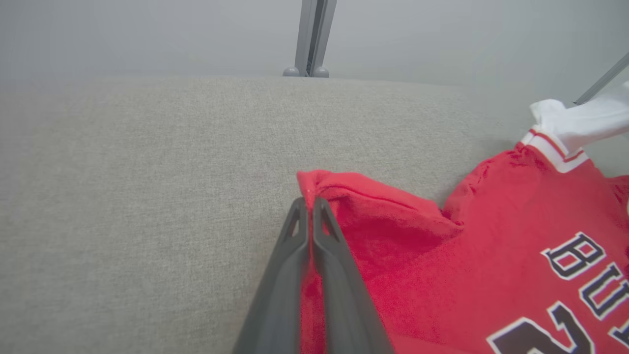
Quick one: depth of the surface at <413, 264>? 15.3 centimetres
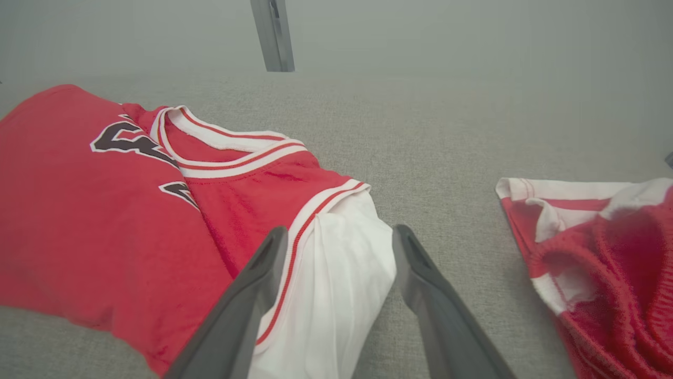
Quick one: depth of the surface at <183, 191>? 16.7 centimetres
